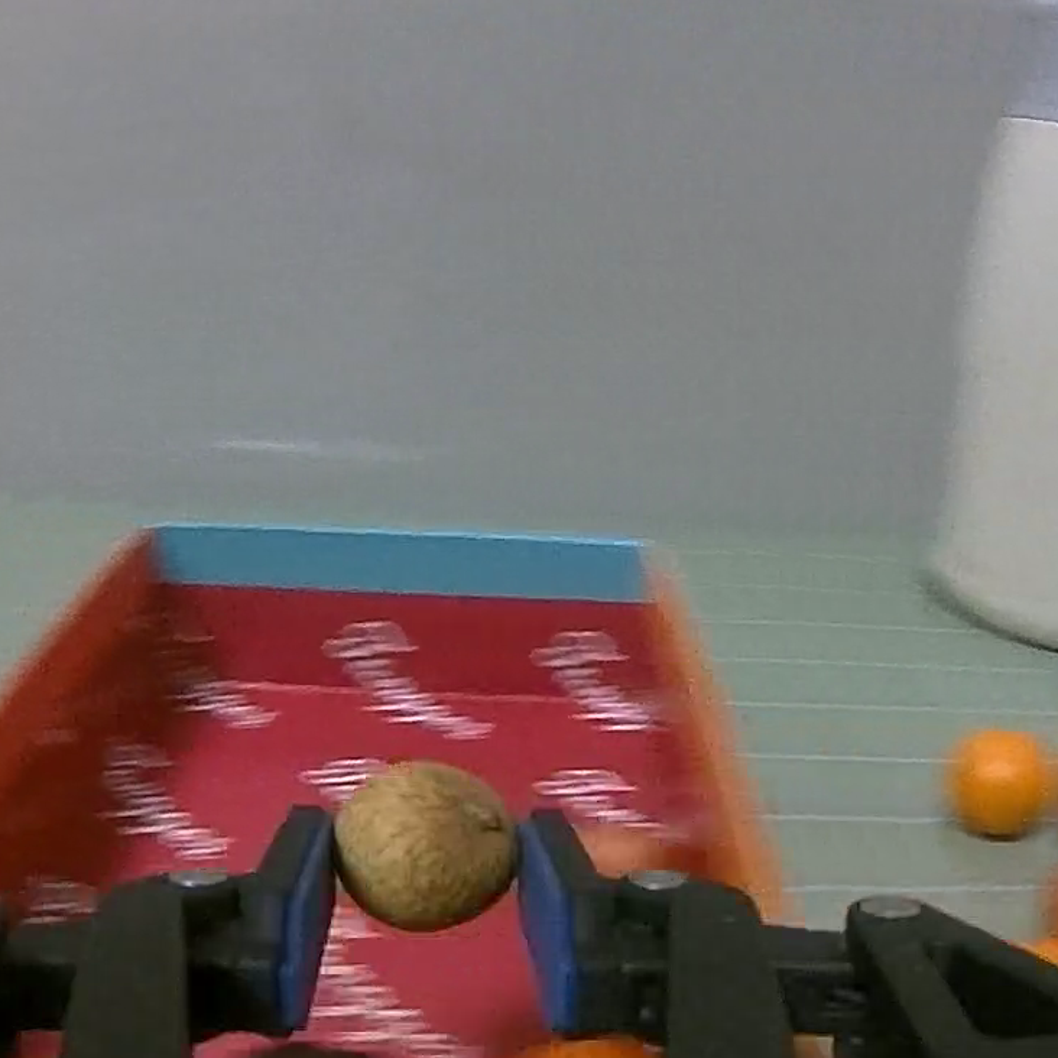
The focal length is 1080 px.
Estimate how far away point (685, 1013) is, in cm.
7.9
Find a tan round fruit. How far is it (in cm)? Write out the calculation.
Position in the image: (422, 834)
Edges: (425, 762), (425, 930)
Apparent size = 930 - 762 = 168 px
Real size ≈ 2.2 cm
Distance from the camera = focal length · real size / apparent size = 1080 · 2.2 / 168 = 14.1 cm
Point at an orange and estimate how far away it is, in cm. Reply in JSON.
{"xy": [1000, 775], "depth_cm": 27.6}
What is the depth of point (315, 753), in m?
0.326
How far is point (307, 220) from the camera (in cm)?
52.8
